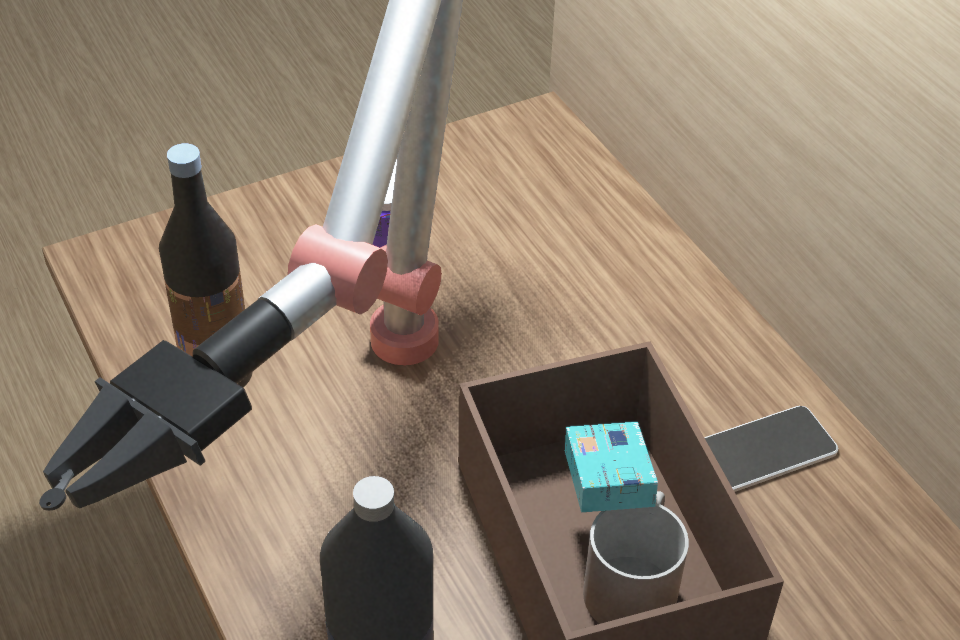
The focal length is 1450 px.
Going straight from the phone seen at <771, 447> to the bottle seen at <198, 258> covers 0.6 metres.
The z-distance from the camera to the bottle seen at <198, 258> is 1.4 metres.
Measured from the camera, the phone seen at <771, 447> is 1.5 metres away.
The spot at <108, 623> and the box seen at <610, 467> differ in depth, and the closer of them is the box seen at <610, 467>.
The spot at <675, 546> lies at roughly 1.3 metres from the camera.
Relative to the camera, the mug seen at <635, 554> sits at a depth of 1.4 metres.
